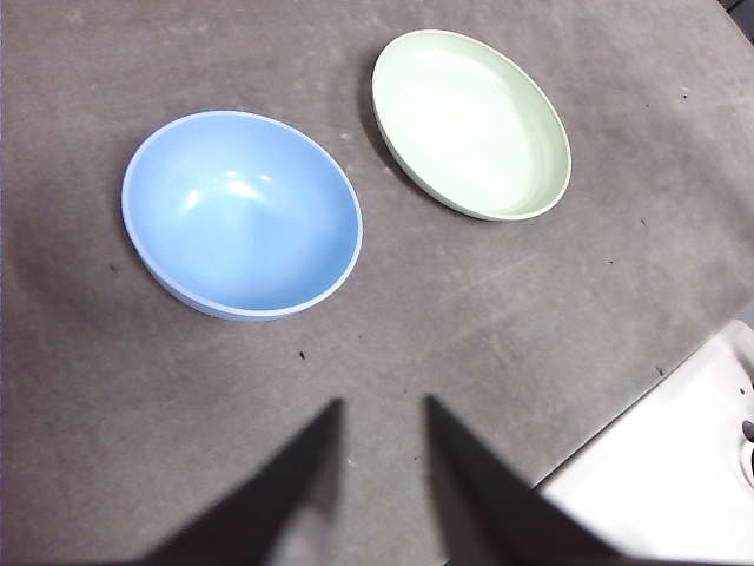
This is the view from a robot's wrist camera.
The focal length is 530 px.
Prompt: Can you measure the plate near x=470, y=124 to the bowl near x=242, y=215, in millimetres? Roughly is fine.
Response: ~245 millimetres

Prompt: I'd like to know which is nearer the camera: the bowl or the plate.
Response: the bowl

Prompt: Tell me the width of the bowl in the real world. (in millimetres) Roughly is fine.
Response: About 136 millimetres across.

